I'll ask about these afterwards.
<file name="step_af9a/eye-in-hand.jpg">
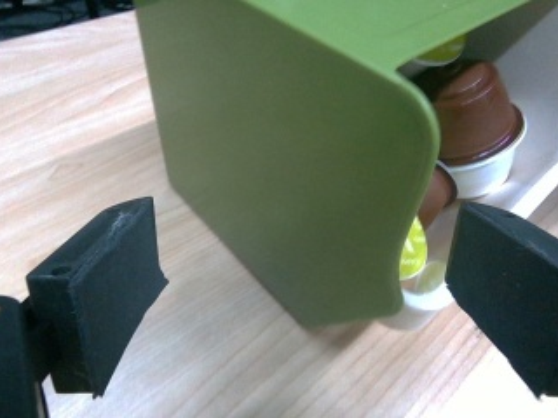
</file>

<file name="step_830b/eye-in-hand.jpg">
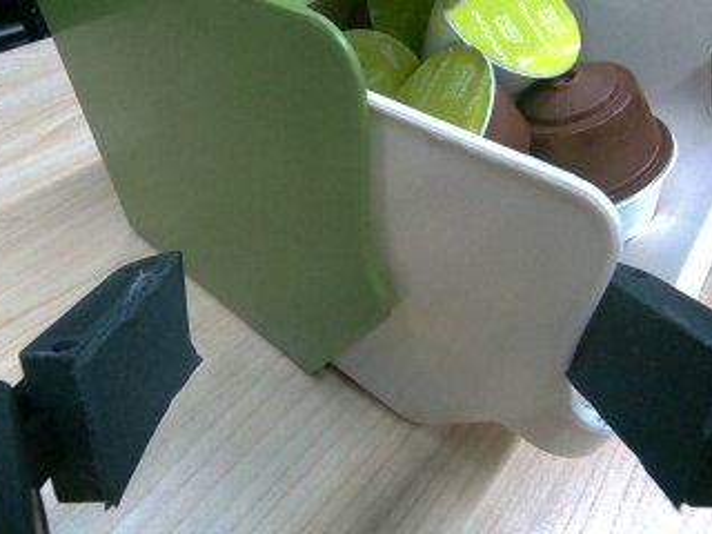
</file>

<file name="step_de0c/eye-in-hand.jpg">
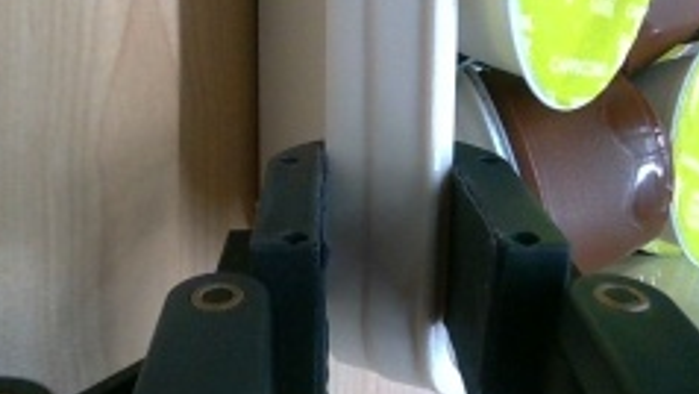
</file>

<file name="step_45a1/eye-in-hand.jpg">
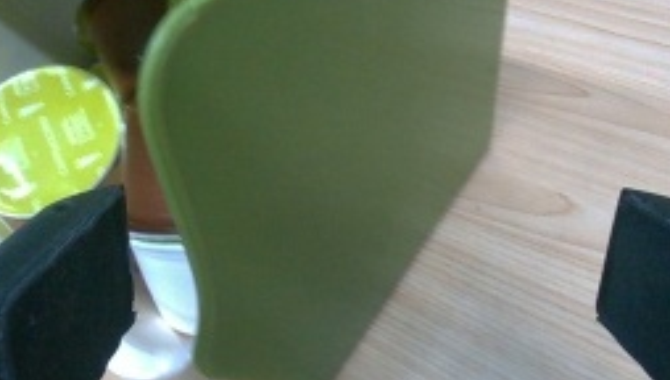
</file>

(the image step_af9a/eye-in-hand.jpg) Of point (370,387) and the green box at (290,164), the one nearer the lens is the green box at (290,164).
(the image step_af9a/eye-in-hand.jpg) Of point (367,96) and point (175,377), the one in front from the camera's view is point (367,96).
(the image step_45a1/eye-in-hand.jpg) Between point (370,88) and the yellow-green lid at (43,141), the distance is 111 millimeters.
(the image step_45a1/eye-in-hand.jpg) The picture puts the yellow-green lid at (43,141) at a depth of 175 millimeters.
